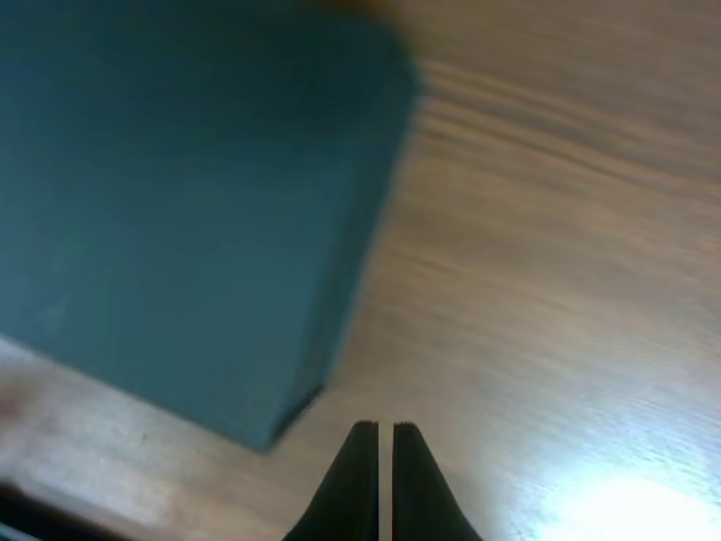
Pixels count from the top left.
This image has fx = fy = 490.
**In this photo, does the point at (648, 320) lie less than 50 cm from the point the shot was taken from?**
yep

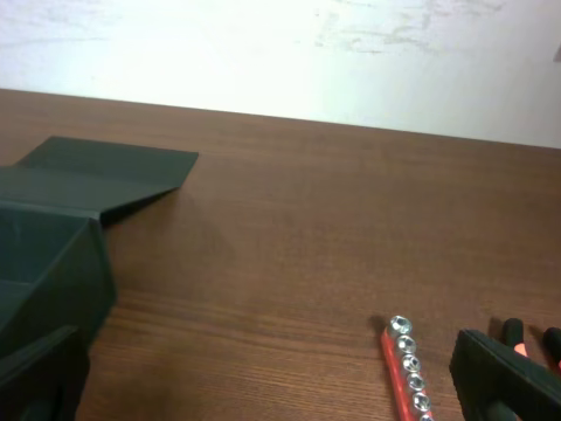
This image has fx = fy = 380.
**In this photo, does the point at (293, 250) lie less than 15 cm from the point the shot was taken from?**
nope

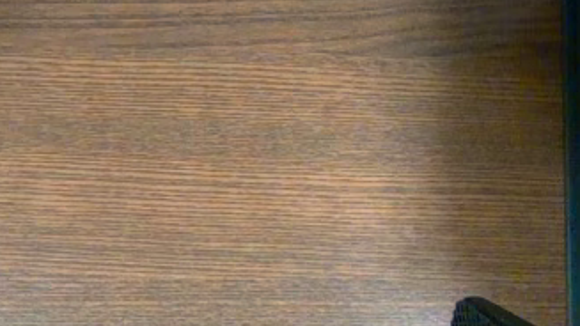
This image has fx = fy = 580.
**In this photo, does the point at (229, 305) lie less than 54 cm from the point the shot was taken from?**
yep

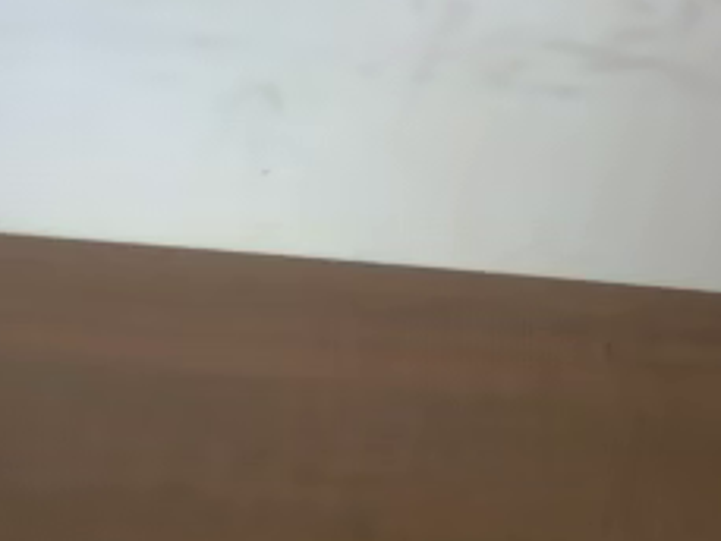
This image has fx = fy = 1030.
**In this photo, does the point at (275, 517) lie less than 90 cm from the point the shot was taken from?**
yep

